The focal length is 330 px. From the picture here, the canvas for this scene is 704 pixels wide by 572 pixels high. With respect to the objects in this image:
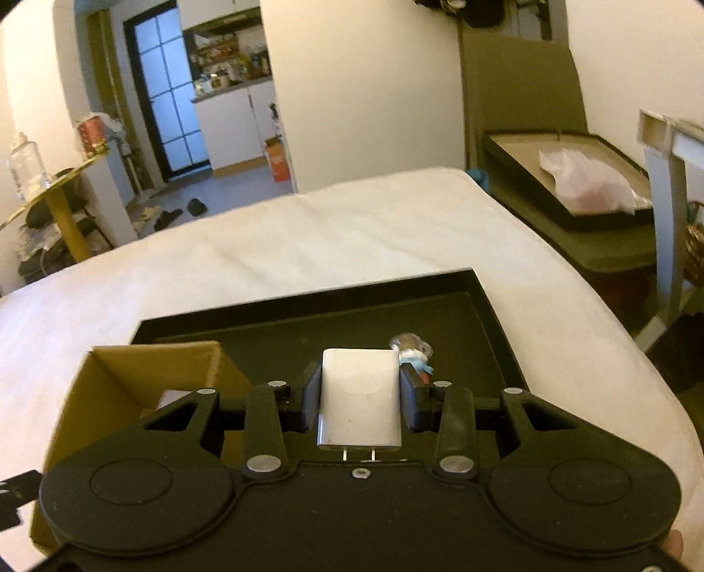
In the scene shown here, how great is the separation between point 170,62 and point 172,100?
15.79 inches

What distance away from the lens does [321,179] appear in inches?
62.31

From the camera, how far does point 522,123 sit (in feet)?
2.212

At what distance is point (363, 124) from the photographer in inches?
56.59

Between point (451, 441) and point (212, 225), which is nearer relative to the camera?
point (451, 441)

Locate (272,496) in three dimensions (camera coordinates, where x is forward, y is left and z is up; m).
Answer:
(0.047, 0.016, -0.035)

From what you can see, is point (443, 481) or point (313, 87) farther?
point (313, 87)

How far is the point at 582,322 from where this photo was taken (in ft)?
0.977

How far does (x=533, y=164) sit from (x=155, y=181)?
3.317 metres

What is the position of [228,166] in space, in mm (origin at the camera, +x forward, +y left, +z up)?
(2491, 1140, 1066)

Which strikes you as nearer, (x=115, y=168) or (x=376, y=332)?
(x=376, y=332)

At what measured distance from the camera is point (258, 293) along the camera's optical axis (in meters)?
0.429

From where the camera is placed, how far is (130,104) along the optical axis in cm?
219.9

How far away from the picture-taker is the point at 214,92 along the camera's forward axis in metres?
2.078

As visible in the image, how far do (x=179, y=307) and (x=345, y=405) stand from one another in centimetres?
41.0

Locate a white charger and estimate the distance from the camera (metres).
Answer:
(359, 405), 0.116 metres

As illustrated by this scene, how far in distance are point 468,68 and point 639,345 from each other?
2.378 feet

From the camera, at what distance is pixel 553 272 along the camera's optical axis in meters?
0.367
